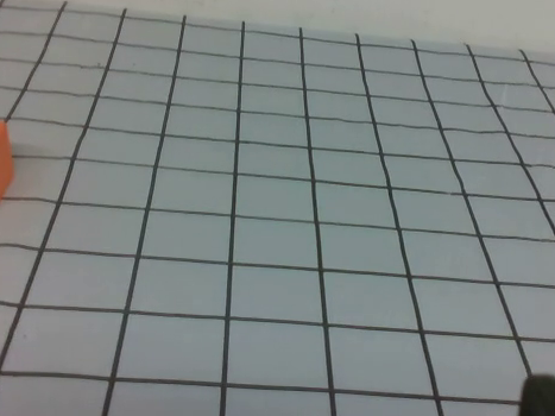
**Question:** Is the camera more than 200 millimeters away from the spot at 474,231?
**Answer:** yes

**Question:** Answer this for the image: the spot at 145,377 closer to the camera than the spot at 171,156?
**Answer:** yes

**Question:** depth check: the spot at 240,216 vs the spot at 537,137, which is farther
**Answer:** the spot at 537,137

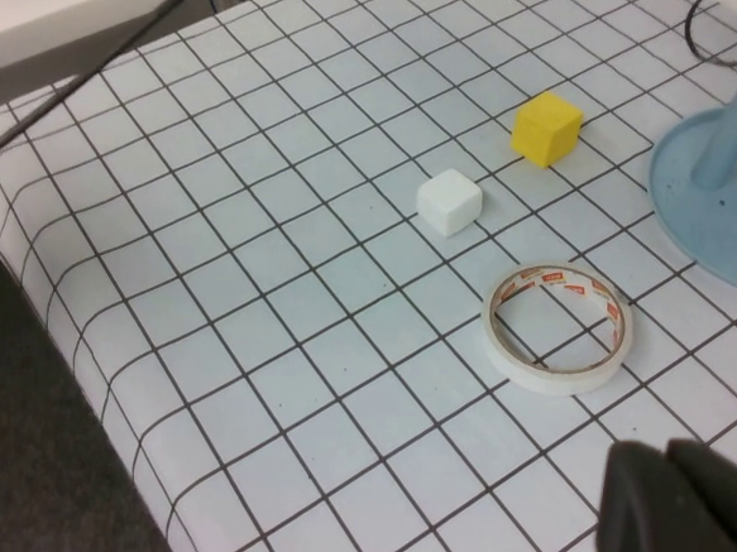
**Question:** Is the camera more than 200 millimeters away from the spot at 365,494?
**Answer:** yes

**Question:** Answer this for the image: the spot at 666,22 closer to the camera than the spot at 647,430?
**Answer:** no

**Question:** depth check: the spot at 312,503 vs the spot at 460,315, which is farther
**Answer:** the spot at 460,315

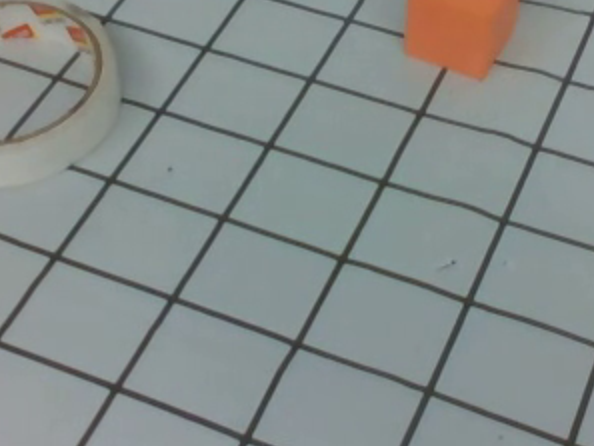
**Question:** Is the camera more than 1000 millimeters away from the spot at 349,285?
**Answer:** no

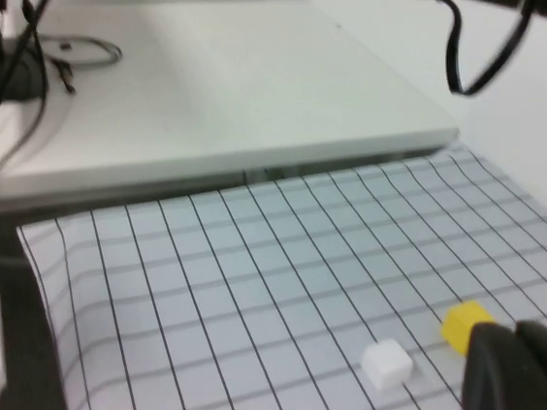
**Question:** Is the camera more than 2000 millimeters away from the spot at 116,75?
**Answer:** no

